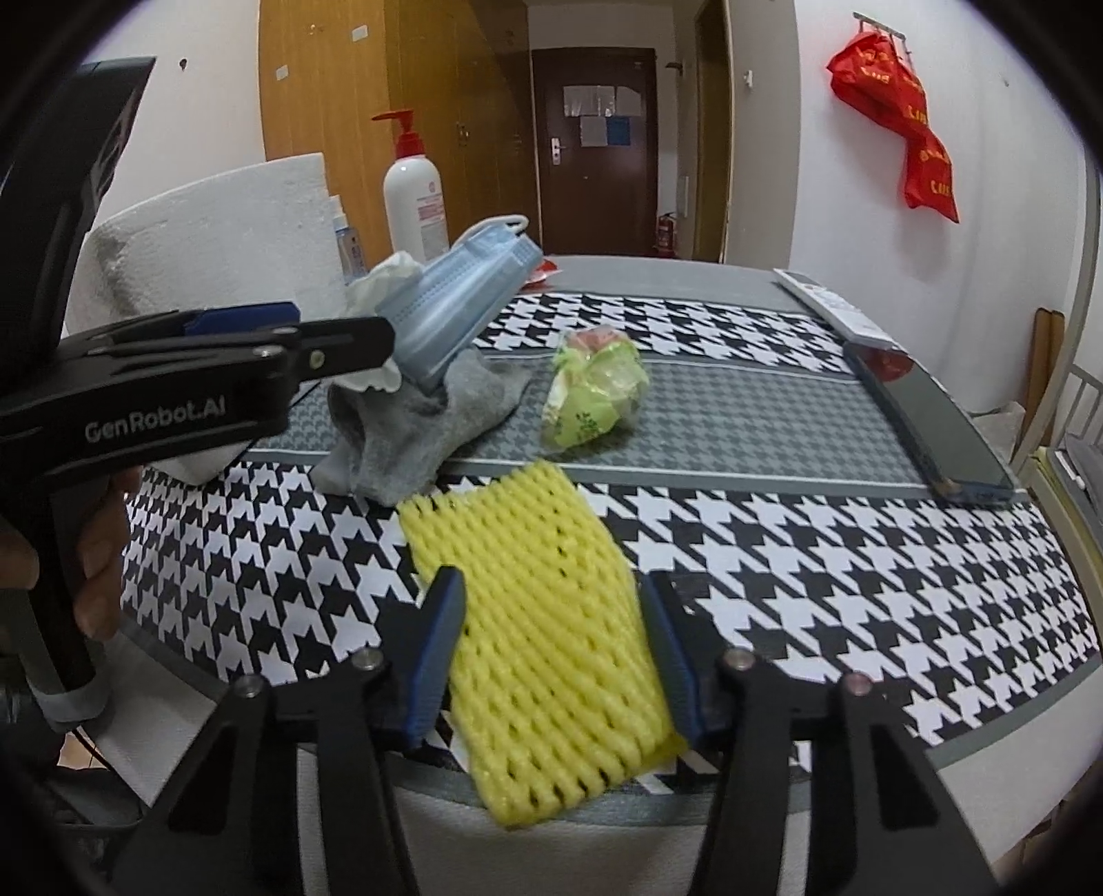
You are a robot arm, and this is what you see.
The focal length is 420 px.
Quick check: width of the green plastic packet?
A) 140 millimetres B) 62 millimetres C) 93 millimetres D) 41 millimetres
D)

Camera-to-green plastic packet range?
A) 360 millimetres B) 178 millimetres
B)

